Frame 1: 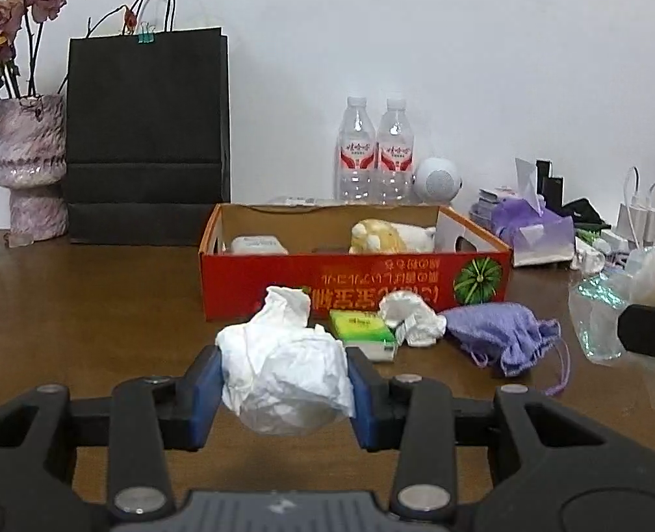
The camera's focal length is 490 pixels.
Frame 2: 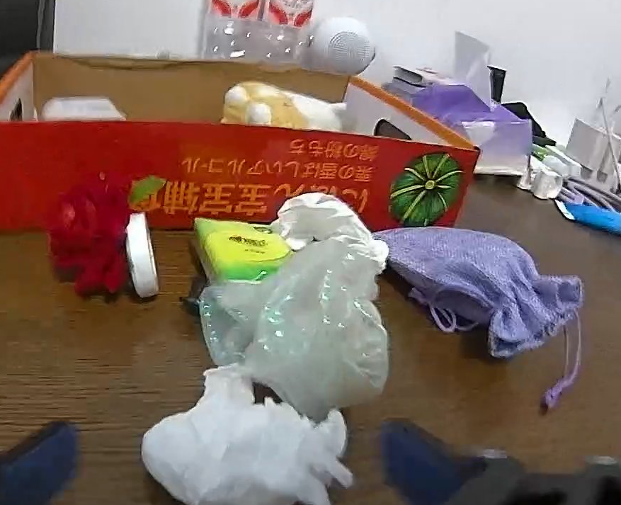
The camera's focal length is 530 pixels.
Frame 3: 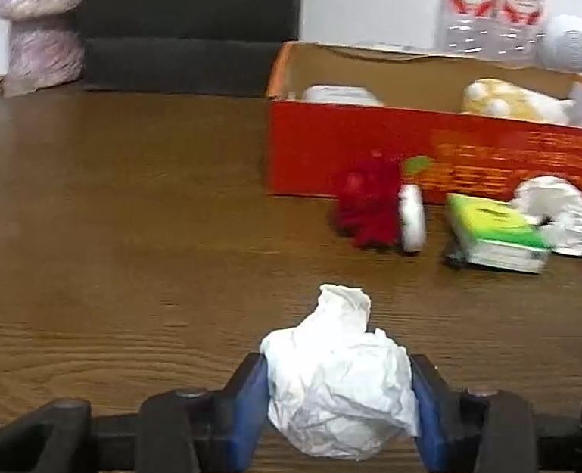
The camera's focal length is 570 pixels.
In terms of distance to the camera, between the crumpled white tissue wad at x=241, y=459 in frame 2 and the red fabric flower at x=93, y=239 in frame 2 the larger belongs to the red fabric flower.
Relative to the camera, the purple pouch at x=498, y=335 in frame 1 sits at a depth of 39.4 cm.
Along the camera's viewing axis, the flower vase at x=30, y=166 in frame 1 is 64.5 cm out.
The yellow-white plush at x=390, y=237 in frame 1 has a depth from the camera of 59.8 cm.
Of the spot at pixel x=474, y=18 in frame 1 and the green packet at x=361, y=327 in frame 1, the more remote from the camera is the spot at pixel x=474, y=18 in frame 1.
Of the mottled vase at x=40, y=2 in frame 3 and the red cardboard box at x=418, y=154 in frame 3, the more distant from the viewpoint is the mottled vase.
